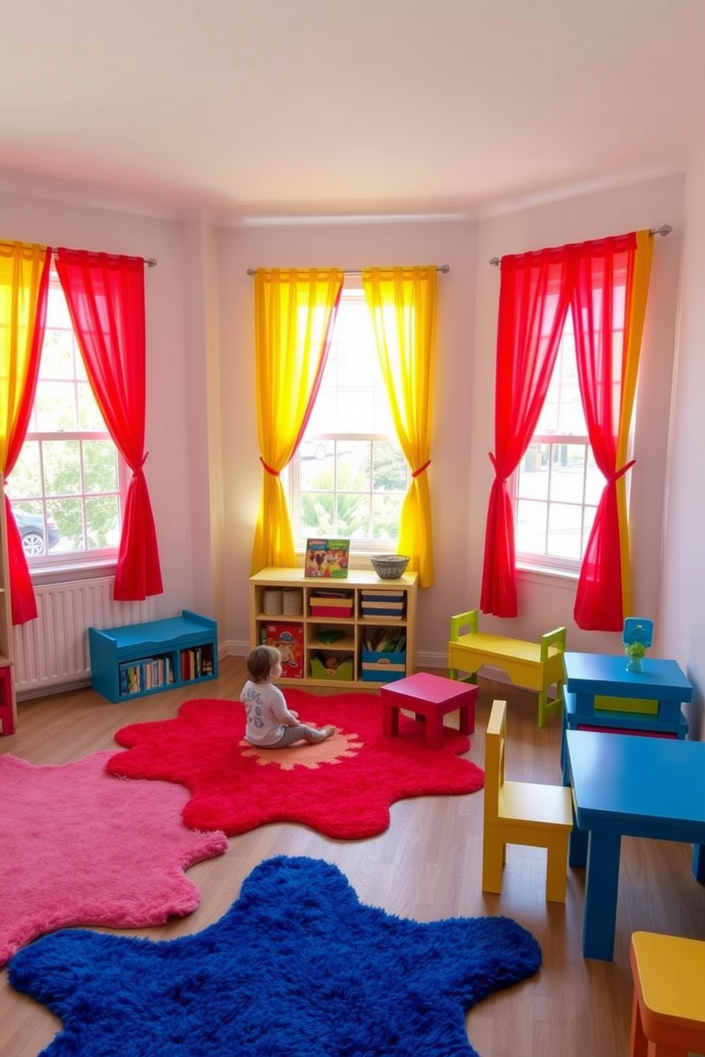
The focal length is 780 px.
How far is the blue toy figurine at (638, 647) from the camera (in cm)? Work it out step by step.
Endpoints: (639, 617), (634, 672)
Real size ≈ 22.6 cm
Size in the image = √((639 − 634)² + (672 − 617)²) = 55 px
Distance = focal length × real size / size in the image = 780 × 22.6 / 55 = 320.5 cm
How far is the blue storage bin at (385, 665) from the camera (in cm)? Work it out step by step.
Endpoints: (360, 666), (406, 666)
Real size ≈ 26.3 cm
Size in the image = 406 − 360 = 46 px
Distance = focal length × real size / size in the image = 780 × 26.3 / 46 = 446.0 cm
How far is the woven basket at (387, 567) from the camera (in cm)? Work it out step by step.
Endpoints: (370, 560), (409, 560)
Real size ≈ 22.5 cm
Size in the image = 409 − 370 = 39 px
Distance = focal length × real size / size in the image = 780 × 22.5 / 39 = 450.0 cm
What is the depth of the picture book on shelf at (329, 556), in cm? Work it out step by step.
Endpoints: (304, 559), (349, 559)
Real size ≈ 26.2 cm
Size in the image = 349 − 304 = 45 px
Distance = focal length × real size / size in the image = 780 × 26.2 / 45 = 454.1 cm
